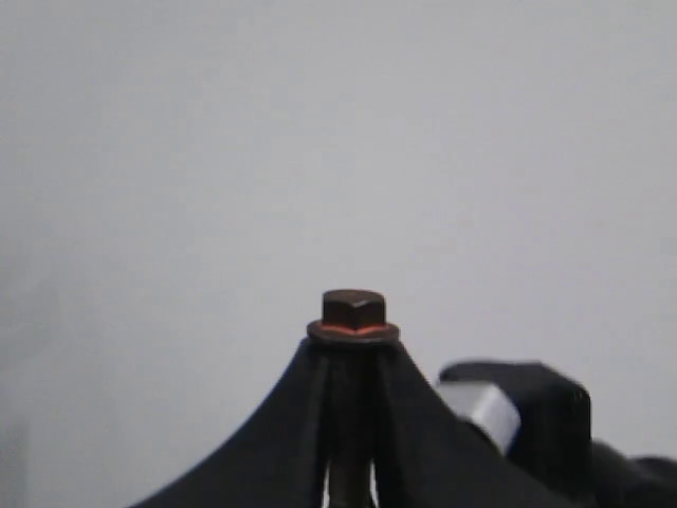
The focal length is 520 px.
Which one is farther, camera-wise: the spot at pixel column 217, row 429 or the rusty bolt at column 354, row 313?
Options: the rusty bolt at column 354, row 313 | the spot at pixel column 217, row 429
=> the spot at pixel column 217, row 429
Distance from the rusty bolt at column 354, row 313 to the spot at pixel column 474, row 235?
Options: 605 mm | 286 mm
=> 605 mm
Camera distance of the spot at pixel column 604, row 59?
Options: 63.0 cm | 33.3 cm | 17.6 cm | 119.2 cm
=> 63.0 cm
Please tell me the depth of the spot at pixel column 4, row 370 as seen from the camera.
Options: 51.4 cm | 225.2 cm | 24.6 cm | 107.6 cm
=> 107.6 cm
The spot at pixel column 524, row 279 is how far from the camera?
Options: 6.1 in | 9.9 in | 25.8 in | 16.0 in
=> 25.8 in
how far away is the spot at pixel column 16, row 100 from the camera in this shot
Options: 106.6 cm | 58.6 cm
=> 106.6 cm
